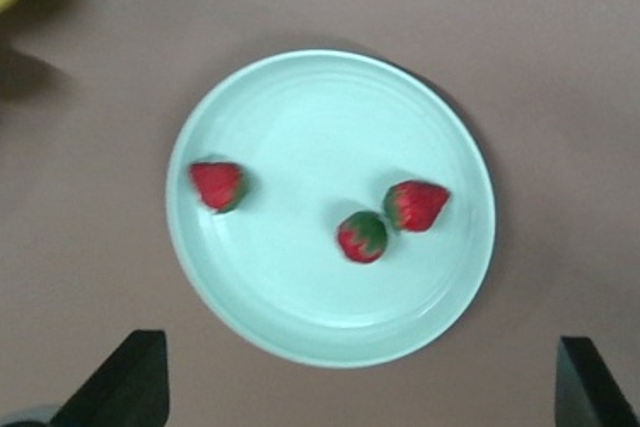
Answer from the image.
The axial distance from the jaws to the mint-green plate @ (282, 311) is 25.8 cm.
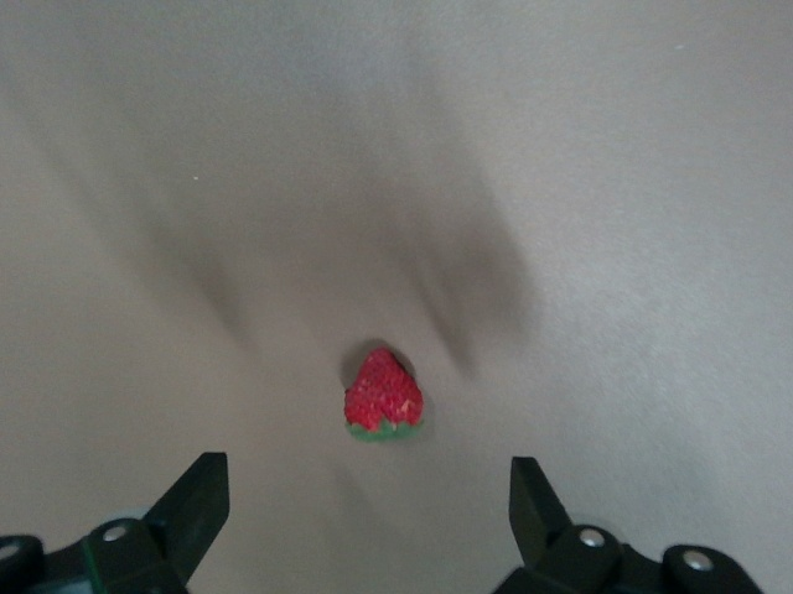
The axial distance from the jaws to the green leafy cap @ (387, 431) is 2.6 cm.
